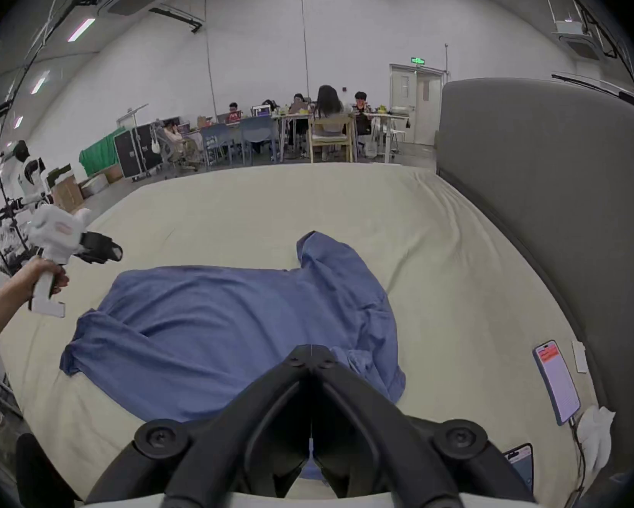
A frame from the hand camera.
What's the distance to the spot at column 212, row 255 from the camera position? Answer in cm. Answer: 49.5 cm
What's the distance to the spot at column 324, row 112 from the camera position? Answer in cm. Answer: 221.8 cm
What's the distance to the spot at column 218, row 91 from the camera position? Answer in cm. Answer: 441.3 cm
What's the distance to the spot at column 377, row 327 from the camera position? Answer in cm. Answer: 29.6 cm
